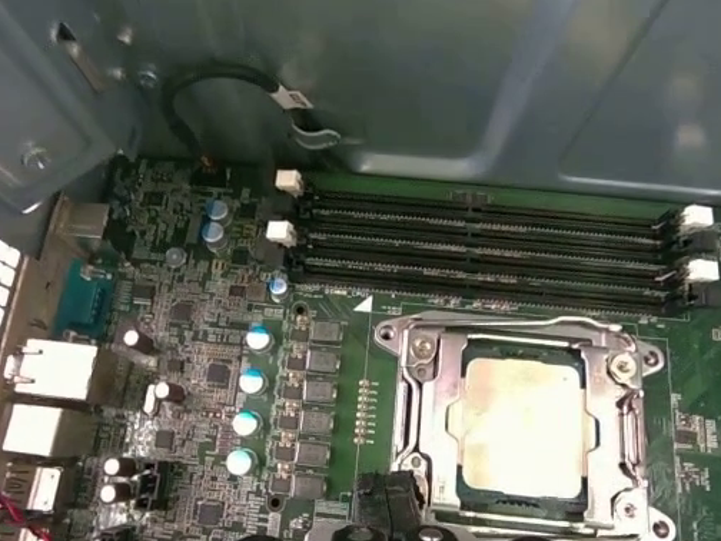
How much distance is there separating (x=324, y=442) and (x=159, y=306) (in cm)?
7.8

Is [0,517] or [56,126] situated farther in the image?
[0,517]

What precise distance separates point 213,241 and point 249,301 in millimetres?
26

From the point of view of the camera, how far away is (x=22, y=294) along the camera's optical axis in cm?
17.3

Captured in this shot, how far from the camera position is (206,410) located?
195 mm

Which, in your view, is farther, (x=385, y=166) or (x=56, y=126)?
(x=385, y=166)

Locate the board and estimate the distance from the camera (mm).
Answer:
(188, 321), 205 mm

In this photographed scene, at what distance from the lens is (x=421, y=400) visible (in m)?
0.193

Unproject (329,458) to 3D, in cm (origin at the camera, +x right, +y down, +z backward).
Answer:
(-1.0, 6.3, -19.0)

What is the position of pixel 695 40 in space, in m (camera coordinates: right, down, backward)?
(0.086, -0.059, -0.147)

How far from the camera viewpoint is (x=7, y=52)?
0.125 meters

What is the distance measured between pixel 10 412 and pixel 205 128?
4.40 inches

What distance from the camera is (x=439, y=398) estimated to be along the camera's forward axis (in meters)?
0.191

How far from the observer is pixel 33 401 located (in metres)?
0.171

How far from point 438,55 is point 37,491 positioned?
17.9 cm

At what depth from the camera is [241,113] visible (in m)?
0.194

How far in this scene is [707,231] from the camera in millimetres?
201

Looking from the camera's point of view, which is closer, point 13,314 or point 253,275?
point 13,314
